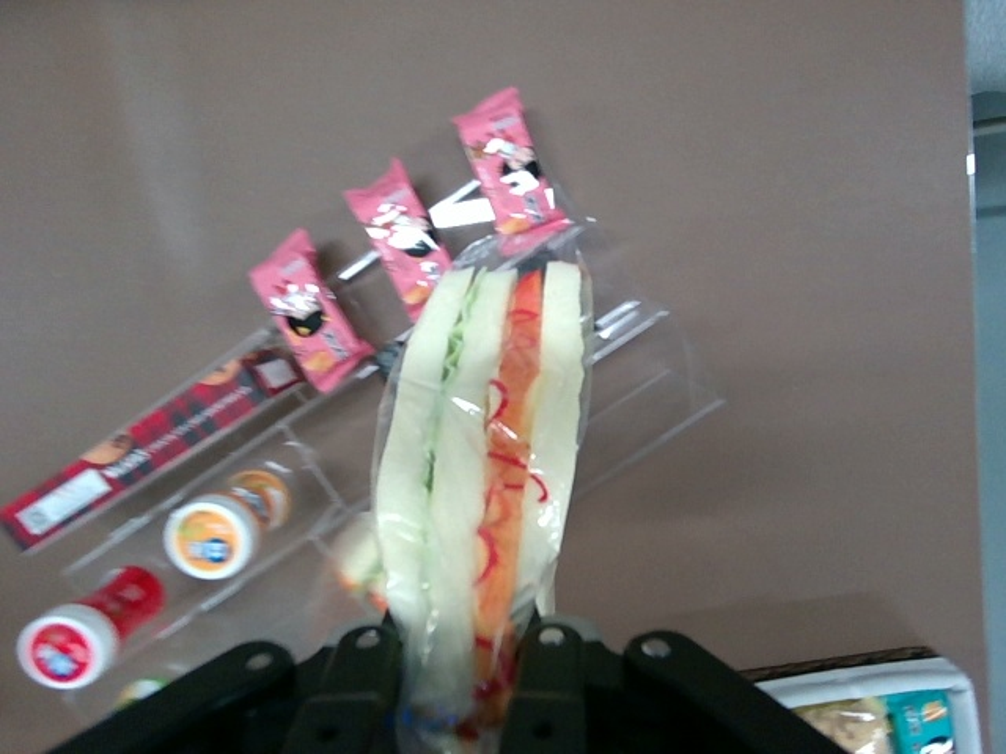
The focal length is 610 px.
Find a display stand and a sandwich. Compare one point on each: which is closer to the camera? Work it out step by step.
Display stand: at (637, 382), depth ≈ 55.5 cm
Sandwich: at (480, 472), depth ≈ 14.7 cm
Depths: 14.7 < 55.5
Answer: sandwich
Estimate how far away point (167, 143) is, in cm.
54.1
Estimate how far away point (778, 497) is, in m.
0.564
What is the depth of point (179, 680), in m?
0.099
